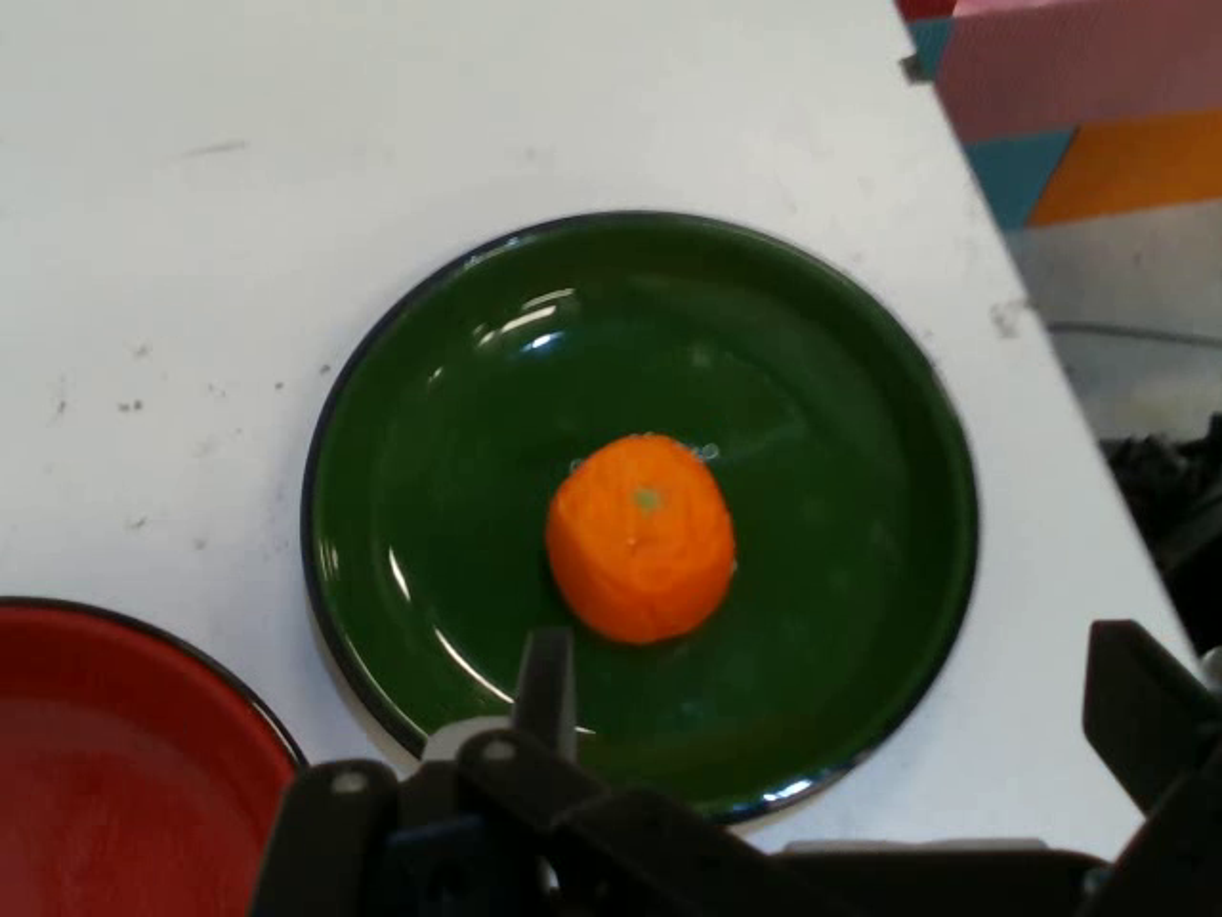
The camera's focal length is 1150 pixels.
Does the orange fruit measure wider than 100 millimeters across?

No.

Check whether the green plate measures more than 300 millimeters from side to side.

No.

